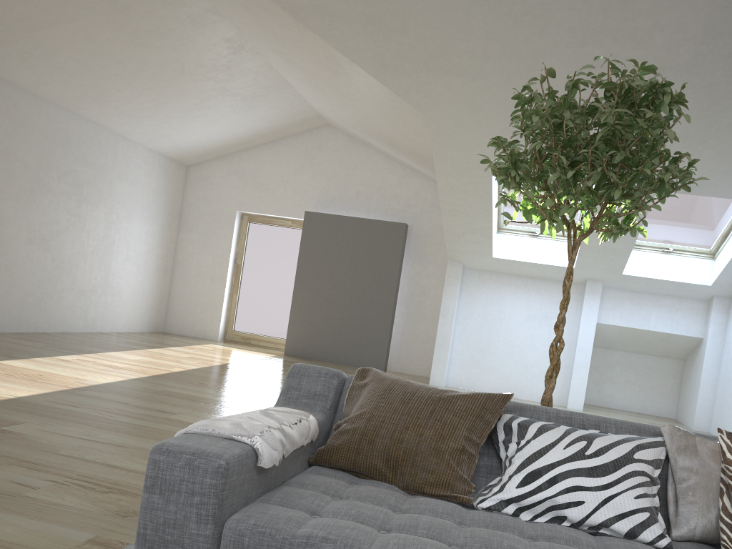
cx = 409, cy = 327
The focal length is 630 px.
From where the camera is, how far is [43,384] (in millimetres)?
4687

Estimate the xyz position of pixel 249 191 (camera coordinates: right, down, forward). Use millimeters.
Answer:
(-2592, -2201, 10272)

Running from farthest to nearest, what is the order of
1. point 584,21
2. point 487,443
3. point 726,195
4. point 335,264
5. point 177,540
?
point 335,264 > point 726,195 > point 584,21 > point 487,443 > point 177,540

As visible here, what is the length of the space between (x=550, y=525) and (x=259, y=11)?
5356 millimetres

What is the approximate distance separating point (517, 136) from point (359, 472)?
15.5ft

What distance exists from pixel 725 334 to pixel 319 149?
649 centimetres

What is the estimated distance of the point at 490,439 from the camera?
2.08 meters

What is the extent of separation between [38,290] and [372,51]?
5.23 m

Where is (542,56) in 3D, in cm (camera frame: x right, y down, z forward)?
(105, -213, 500)

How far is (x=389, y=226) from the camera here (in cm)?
950

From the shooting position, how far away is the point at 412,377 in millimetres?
9338

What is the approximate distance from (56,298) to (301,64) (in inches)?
171

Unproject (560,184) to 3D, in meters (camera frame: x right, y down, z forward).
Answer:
(0.64, -0.61, 2.71)

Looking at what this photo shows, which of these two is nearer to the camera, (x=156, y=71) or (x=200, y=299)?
(x=156, y=71)

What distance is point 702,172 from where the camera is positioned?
587 centimetres

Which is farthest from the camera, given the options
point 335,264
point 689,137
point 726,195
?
point 335,264

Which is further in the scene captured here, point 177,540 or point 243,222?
point 243,222

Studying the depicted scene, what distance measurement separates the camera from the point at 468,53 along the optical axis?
513cm

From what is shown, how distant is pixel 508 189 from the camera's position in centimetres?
253

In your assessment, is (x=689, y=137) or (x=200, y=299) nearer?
(x=689, y=137)

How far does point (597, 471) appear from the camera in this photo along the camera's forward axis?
5.87ft

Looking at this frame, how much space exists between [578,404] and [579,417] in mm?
6432

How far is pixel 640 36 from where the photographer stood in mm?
4624
